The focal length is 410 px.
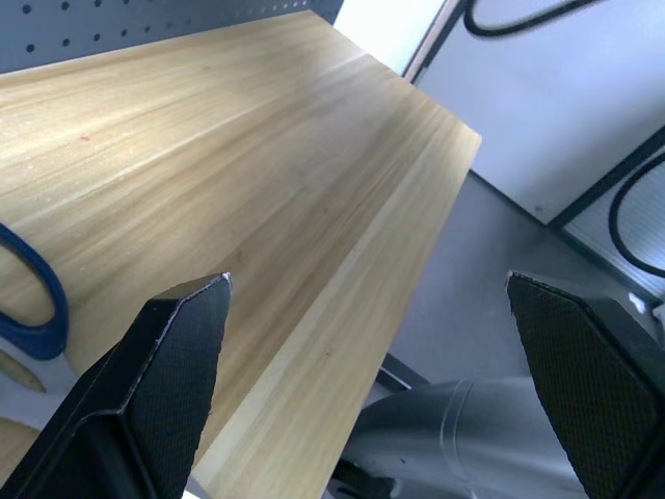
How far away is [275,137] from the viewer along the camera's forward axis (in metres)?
0.344

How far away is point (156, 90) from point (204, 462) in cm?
26.2

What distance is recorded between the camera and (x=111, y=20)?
11.11 inches

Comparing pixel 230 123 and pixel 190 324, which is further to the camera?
pixel 230 123

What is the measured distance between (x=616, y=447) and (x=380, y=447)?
0.382 m

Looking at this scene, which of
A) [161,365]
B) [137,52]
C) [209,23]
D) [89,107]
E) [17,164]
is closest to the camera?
[161,365]

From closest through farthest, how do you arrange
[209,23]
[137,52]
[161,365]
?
[161,365] < [137,52] < [209,23]

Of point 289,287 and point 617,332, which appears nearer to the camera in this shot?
point 617,332

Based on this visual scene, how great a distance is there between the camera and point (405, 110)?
0.493m

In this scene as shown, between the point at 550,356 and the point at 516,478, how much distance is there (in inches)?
10.73

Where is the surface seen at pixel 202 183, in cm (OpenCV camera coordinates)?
(-8.6, -4.7, 27.3)

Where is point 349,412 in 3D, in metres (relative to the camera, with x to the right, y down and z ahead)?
(0.010, 0.084, 0.215)

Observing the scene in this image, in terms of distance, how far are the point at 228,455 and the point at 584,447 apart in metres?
0.152

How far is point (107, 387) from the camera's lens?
61mm

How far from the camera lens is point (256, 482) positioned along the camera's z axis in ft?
0.583

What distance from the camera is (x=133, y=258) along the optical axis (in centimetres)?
21.8

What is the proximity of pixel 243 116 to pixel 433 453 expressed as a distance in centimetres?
33.1

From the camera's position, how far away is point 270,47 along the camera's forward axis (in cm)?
43.7

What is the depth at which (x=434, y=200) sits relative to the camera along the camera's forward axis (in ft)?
1.274

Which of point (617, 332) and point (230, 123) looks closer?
point (617, 332)

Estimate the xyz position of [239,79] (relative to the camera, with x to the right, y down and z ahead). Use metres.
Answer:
(-0.083, -0.159, 0.371)

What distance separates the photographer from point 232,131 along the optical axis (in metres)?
0.322
